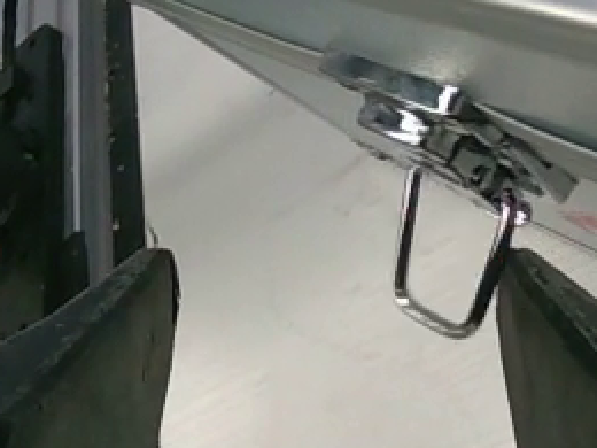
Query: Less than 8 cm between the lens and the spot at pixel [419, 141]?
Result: No
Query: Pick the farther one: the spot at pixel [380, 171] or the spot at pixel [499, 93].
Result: The spot at pixel [380, 171]
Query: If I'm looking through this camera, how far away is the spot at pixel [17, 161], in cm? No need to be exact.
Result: Approximately 43 cm
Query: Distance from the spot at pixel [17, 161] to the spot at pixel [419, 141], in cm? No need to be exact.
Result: Approximately 34 cm
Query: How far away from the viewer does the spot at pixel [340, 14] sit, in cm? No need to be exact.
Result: Approximately 11 cm
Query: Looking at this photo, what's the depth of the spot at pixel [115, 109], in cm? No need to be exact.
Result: Approximately 44 cm
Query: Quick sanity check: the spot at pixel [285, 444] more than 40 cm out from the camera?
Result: No
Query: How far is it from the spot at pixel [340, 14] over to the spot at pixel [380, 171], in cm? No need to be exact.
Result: Approximately 19 cm
